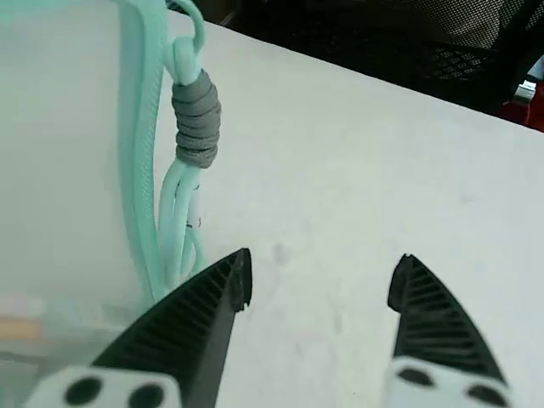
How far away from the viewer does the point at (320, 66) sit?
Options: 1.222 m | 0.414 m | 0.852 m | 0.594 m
0.414 m

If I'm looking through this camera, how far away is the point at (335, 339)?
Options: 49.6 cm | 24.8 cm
24.8 cm

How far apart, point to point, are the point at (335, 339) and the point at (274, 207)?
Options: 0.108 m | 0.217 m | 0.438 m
0.108 m

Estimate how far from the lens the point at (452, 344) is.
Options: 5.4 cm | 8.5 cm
8.5 cm

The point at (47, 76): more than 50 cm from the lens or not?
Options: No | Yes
No

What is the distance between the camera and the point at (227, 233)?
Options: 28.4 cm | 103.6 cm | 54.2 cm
28.4 cm

